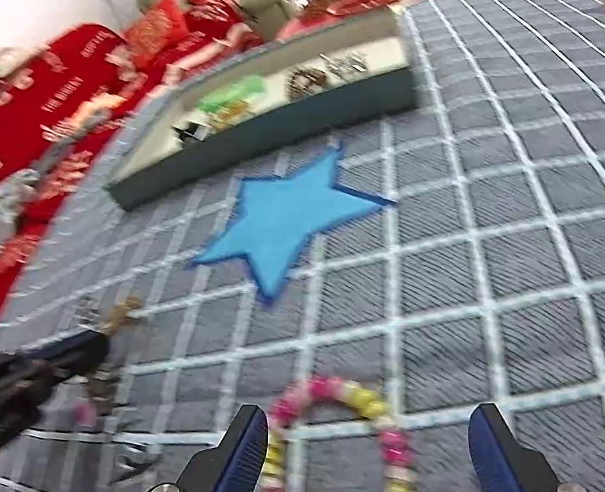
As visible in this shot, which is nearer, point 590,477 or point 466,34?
point 590,477

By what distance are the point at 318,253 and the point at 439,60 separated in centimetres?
23.9

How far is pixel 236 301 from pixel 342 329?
7.0 cm

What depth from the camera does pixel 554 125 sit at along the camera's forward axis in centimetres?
21.3

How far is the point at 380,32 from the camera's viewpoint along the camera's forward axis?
0.42 meters

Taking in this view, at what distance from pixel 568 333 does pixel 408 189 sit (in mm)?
122

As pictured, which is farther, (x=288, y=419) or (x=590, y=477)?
(x=288, y=419)

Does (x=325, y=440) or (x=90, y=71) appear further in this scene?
(x=90, y=71)

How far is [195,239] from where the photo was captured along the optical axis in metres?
0.28

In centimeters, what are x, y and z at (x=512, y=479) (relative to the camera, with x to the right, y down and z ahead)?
(4.4, 4.9, 6.9)

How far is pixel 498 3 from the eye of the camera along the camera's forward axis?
1.376ft

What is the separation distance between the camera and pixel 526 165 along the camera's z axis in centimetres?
19.8

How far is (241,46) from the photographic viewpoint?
2.21m

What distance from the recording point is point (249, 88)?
16.10 inches

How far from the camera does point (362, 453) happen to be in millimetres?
133

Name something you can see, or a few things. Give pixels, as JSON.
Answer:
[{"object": "beaded bracelet", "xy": [340, 477]}]

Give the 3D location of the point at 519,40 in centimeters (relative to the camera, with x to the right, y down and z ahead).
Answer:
(19.3, -20.6, 31.6)

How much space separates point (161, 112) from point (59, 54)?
1977mm
